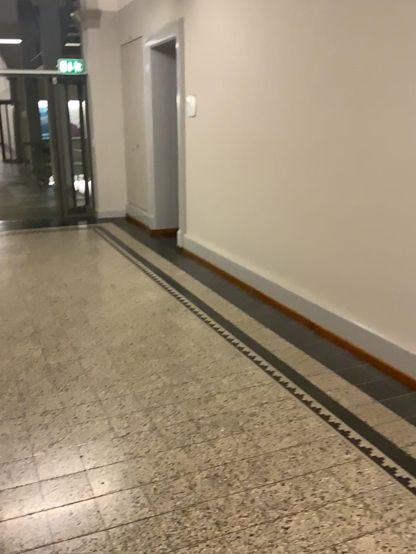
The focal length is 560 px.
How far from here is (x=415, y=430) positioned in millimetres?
2776

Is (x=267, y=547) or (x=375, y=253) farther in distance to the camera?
(x=375, y=253)

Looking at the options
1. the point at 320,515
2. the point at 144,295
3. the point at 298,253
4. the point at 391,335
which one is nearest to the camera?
the point at 320,515

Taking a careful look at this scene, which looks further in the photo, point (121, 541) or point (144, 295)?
point (144, 295)

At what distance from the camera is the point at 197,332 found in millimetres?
4023

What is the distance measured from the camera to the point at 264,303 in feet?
15.3

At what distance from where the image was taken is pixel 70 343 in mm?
3835

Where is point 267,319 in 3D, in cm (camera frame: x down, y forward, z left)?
(32, 427, -45)

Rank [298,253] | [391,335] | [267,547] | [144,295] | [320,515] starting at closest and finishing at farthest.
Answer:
[267,547] < [320,515] < [391,335] < [298,253] < [144,295]

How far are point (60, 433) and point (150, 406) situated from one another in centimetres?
50

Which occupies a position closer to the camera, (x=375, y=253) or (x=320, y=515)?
(x=320, y=515)

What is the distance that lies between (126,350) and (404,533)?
6.89 feet

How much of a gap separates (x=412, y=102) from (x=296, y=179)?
131 cm

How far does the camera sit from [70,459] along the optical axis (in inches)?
99.8

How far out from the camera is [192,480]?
94.6 inches

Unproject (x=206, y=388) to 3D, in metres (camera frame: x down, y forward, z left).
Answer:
(0.64, 3.22, 0.01)

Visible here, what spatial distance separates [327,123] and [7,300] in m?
2.91

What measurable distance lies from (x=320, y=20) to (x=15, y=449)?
327 centimetres

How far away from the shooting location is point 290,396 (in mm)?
3121

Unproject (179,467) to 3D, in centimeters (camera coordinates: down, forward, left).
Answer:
(84, 249, 13)

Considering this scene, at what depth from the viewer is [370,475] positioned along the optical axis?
8.00ft

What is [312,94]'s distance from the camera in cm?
399

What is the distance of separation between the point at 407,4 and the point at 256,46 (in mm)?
1796
